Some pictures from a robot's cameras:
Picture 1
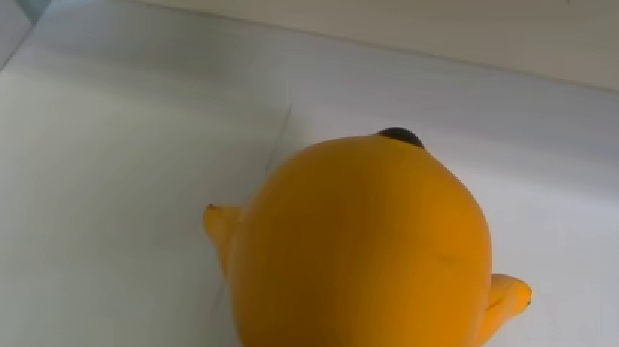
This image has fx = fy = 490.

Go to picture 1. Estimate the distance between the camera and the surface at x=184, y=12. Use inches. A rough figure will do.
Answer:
It's 11 inches away.
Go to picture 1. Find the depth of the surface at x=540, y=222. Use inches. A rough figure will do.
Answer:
It's about 8 inches away.
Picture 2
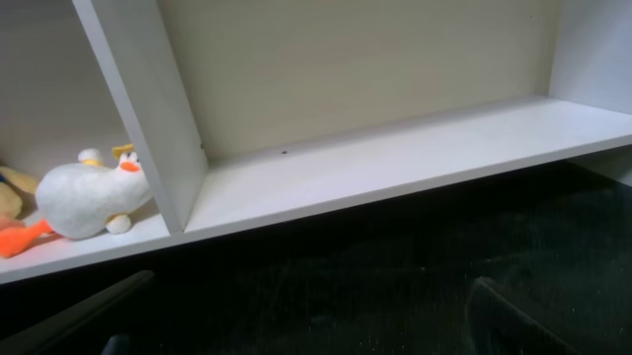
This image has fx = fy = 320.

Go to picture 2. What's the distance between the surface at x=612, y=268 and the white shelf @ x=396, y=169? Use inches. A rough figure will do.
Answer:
About 8 inches.
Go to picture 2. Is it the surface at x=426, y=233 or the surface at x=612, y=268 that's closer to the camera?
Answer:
It looks like the surface at x=612, y=268 is nearer.
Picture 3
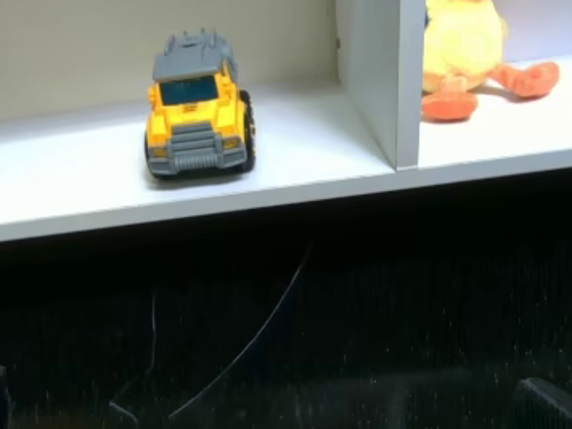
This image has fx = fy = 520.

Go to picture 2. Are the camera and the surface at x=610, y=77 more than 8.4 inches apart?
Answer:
Yes.
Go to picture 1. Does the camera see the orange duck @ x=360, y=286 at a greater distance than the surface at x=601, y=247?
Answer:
No.
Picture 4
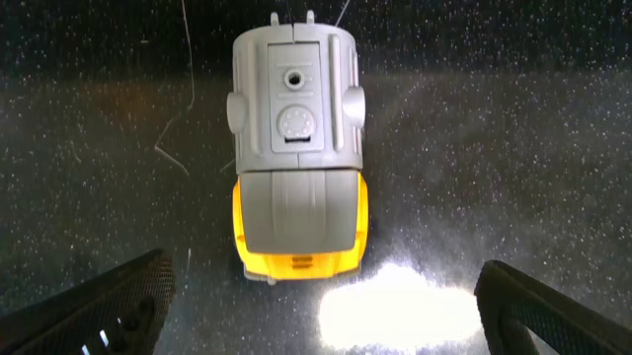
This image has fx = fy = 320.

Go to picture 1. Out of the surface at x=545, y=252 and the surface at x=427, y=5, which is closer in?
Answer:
The nearer one is the surface at x=545, y=252.
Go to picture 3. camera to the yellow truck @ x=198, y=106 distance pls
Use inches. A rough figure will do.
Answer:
It's roughly 11 inches from the lens.
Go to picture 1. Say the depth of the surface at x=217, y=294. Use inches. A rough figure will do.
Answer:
Around 8 inches.
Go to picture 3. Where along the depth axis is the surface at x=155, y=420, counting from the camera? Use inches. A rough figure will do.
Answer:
Somewhere near 11 inches.
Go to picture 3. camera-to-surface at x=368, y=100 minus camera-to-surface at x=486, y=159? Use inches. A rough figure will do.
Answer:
The surface at x=368, y=100 sits 2 inches further back.
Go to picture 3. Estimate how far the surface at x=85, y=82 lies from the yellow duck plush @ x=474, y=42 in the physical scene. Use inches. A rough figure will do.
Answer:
approx 12 inches
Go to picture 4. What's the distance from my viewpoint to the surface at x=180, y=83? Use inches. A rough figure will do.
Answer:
Approximately 7 inches.
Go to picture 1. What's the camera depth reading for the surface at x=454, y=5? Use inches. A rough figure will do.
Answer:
I'd say 9 inches.
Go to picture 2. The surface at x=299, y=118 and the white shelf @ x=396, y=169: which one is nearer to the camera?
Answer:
The nearer one is the white shelf @ x=396, y=169.
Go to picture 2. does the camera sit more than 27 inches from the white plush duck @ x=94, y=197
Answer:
No.
